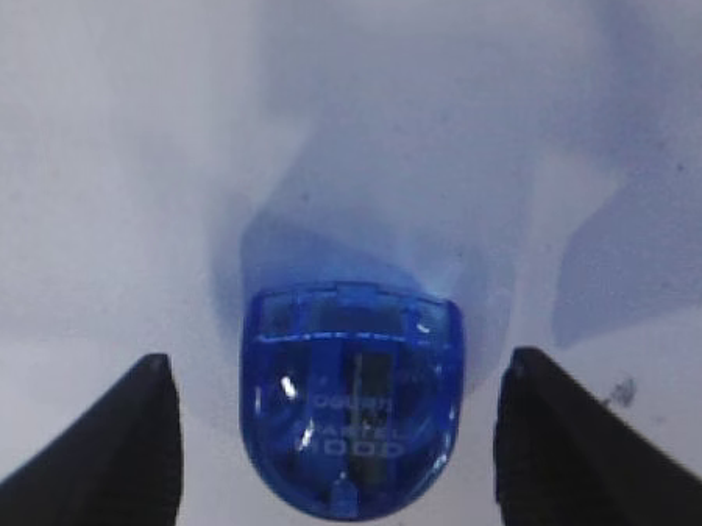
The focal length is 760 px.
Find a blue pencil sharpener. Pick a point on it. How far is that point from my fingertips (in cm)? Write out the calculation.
Where the fingertips would meet: at (332, 373), depth: about 12.1 cm
Blue pencil sharpener: at (351, 400), depth: about 12.4 cm
Ahead = object depth - fingertip depth = 12.4 - 12.1 = 0.3 cm
Right of the fingertips: about 0.3 cm
Down from the fingertips: about 0.5 cm
Total distance = sqrt(ahead^2 + right^2 + down^2) = sqrt(0.3^2 + 0.3^2 + 0.5^2) = 0.7 cm
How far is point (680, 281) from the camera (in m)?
0.13
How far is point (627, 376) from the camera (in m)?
0.14
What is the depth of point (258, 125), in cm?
12.6
